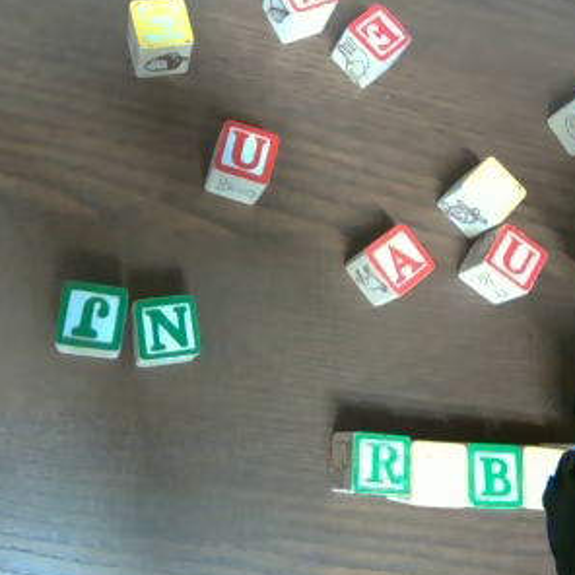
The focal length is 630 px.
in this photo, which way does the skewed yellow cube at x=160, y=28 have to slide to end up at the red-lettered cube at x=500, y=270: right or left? right
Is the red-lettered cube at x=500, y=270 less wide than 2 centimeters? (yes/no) no
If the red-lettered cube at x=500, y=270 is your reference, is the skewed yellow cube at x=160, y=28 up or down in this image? up
